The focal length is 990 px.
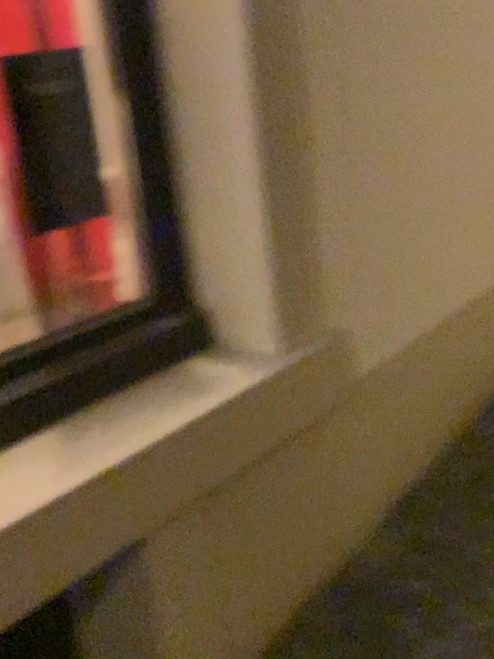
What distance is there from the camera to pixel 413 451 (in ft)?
8.48

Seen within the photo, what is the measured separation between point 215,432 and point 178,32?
71 centimetres

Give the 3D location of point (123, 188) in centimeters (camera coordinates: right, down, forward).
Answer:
(-23, -26, 191)

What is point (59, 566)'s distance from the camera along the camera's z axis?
150cm

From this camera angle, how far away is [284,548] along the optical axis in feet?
6.95

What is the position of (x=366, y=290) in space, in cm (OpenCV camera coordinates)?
(28, -9, 234)

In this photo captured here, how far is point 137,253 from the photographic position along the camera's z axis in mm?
1943

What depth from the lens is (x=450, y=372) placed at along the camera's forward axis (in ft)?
9.17

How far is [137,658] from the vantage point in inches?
68.0

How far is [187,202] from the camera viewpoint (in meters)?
1.86

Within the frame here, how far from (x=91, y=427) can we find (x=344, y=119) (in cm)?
93

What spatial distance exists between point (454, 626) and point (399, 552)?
0.94 feet

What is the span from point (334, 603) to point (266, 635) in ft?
0.56

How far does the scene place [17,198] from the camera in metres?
2.09

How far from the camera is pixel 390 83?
7.63 ft

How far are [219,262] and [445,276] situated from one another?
1.03 meters

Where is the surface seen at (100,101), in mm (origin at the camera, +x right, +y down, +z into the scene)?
(-266, -414, 1862)
